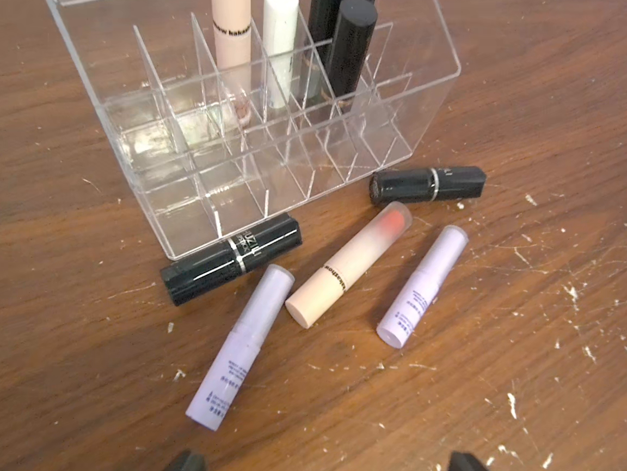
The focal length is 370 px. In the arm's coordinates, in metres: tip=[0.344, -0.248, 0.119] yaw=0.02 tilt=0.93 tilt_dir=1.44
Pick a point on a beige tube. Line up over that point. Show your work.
Beige tube: pixel (352, 260)
Spot straight below the gripper: (284, 450)
Offset right in the picture ≈ 0.034 m
Offset up in the picture ≈ 0.090 m
Picture right, in the arm's axes = (cos(yaw), sin(yaw)) = (cos(0.02), sin(0.02)) = (1.000, 0.020)
Picture up, in the arm's axes = (-sin(yaw), cos(yaw)) = (-0.020, 1.000)
Move = offset right · picture right + offset up · picture up = 0.034 · (1.000, 0.020) + 0.090 · (-0.020, 1.000) = (0.032, 0.091) m
Target = tip + move = (0.344, -0.248) + (0.032, 0.091) = (0.376, -0.157) m
Length of the move = √(0.032² + 0.091²) = 0.096 m
Lined up already (within 0.02 m)? 0.096 ≥ 0.02, so no
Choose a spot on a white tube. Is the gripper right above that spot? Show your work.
White tube: pixel (232, 364)
Spot straight below the gripper: (284, 450)
Offset right in the picture ≈ -0.028 m
Offset up in the picture ≈ 0.036 m
Picture right, in the arm's axes = (cos(yaw), sin(yaw)) = (cos(0.02), sin(0.02)) = (1.000, 0.020)
Picture up, in the arm's axes = (-sin(yaw), cos(yaw)) = (-0.020, 1.000)
Move = offset right · picture right + offset up · picture up = -0.028 · (1.000, 0.020) + 0.036 · (-0.020, 1.000) = (-0.029, 0.035) m
Target = tip + move = (0.344, -0.248) + (-0.029, 0.035) = (0.315, -0.213) m
Length of the move = √((-0.029)² + 0.035²) = 0.045 m
Lined up (within 0.02 m)? 0.045 ≥ 0.02, so no
